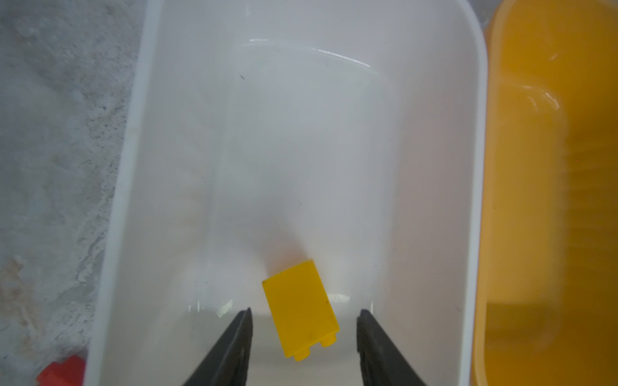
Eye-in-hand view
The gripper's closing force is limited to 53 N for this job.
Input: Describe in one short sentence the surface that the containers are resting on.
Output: The containers are on a mottled grey surface.
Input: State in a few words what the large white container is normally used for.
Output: Holding or storing things
Input: Hey, is the yellow brick located at (301, 308) within 2 in of your fingertips right now?
Output: yes
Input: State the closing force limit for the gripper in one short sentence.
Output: The closing force limit is 53 N.
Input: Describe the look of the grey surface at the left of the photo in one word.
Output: Mottled
Input: whats the distance gripper tips -> the white tub located at (113, 234)
In inches, please. Reply in plain English.
Output: Distance from the fingertips to the white tub located at (113, 234): 3 in.
